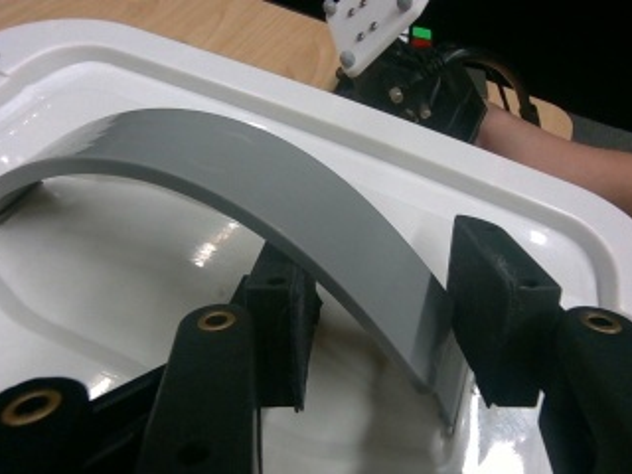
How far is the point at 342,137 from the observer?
6.20 inches

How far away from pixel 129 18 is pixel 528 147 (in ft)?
1.21

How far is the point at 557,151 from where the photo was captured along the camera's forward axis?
25.7 centimetres

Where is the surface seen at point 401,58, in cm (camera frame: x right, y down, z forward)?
(4.1, -8.6, 20.3)

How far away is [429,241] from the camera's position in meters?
0.14

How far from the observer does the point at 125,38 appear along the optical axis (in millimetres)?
169

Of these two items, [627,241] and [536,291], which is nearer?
[536,291]

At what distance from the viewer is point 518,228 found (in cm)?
14.4

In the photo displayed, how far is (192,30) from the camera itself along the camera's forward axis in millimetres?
405

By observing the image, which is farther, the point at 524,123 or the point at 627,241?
the point at 524,123

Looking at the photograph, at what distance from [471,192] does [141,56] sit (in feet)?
0.44

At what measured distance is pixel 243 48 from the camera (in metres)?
0.40

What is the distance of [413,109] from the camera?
0.705ft

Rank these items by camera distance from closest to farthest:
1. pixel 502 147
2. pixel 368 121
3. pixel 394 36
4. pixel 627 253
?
pixel 627 253 → pixel 368 121 → pixel 394 36 → pixel 502 147

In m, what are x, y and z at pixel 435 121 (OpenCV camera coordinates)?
(0.061, -0.059, 0.215)

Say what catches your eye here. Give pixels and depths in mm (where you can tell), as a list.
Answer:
- white storage box lid [170, 89]: 168 mm
- grey handle [251, 188]

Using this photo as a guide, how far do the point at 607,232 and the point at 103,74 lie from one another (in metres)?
0.19
